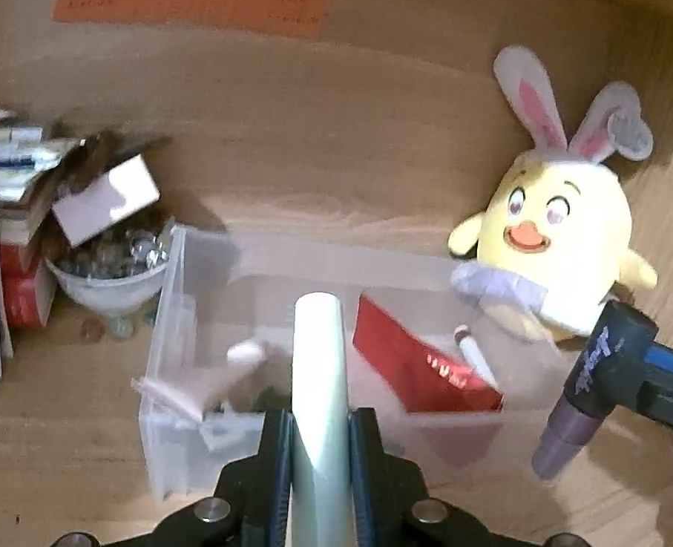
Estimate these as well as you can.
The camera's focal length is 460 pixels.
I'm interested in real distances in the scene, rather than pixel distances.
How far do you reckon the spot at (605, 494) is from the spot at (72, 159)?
466mm
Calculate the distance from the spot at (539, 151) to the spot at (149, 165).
355mm
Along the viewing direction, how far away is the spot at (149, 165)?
349mm
